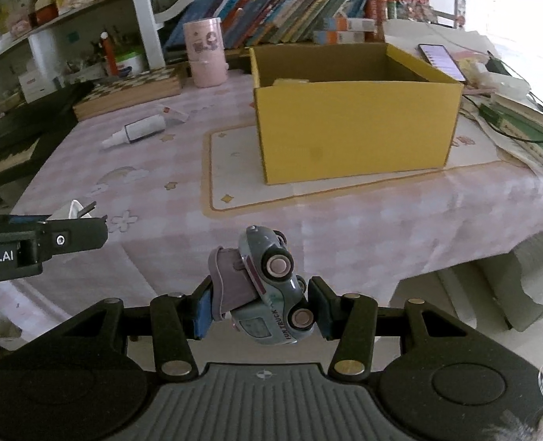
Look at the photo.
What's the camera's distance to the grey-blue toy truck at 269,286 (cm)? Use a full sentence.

The grey-blue toy truck at 269,286 appears at a camera distance of 11.6 cm.

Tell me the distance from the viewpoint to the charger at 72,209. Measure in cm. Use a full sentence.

Seen from the camera, the charger at 72,209 lies at a depth of 14.7 cm.

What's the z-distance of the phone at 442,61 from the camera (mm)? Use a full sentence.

From where the picture was taken, the phone at 442,61 is about 530 mm away.

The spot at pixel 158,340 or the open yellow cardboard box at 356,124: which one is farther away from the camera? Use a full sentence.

Of the spot at pixel 158,340 and the open yellow cardboard box at 356,124, the one with the larger depth is the open yellow cardboard box at 356,124.

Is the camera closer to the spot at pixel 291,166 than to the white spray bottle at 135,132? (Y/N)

Y

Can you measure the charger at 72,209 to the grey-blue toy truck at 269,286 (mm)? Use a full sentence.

The charger at 72,209 and the grey-blue toy truck at 269,286 sit about 125 mm from each other.

